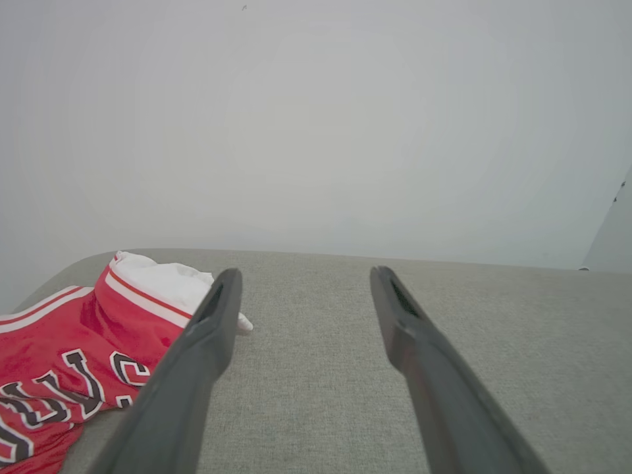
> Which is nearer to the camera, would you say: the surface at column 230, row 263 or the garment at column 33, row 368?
the garment at column 33, row 368
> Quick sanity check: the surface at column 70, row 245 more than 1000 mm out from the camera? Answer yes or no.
no
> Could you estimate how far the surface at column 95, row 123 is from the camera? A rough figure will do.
532 mm
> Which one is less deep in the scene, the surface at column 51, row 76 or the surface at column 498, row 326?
the surface at column 498, row 326
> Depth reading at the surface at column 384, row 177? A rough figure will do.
613 mm
